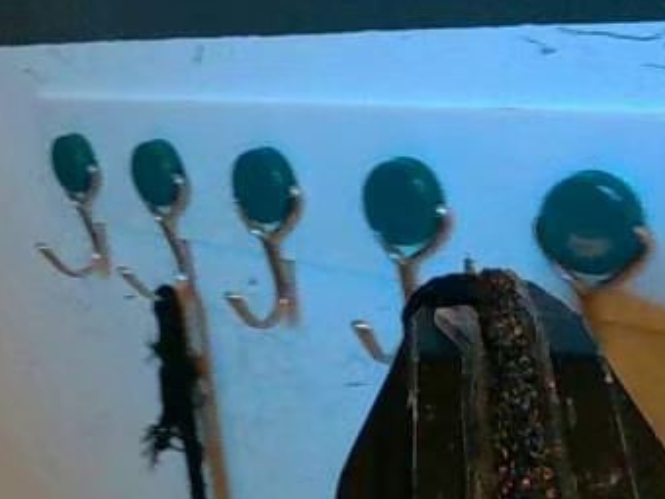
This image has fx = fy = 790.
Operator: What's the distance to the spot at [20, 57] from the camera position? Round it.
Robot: 0.26m.
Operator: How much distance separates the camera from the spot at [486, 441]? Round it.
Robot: 0.08m.
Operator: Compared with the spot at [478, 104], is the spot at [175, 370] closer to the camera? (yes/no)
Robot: No.
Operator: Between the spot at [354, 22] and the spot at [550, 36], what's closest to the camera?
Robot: The spot at [550, 36].
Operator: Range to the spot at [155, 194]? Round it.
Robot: 0.23m.
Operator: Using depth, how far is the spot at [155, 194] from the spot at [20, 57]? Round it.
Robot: 0.08m.
